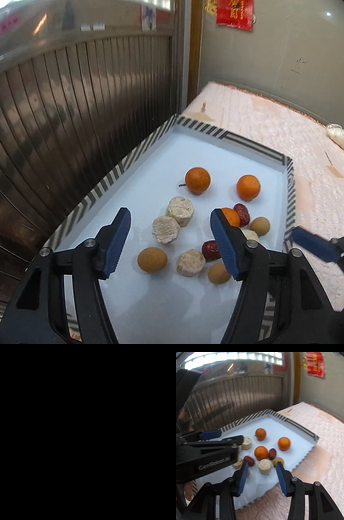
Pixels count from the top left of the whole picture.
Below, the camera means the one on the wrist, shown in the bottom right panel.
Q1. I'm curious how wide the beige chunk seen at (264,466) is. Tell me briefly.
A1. roughly 0.029 metres

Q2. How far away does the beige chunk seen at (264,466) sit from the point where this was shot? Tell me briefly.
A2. Depth: 0.155 metres.

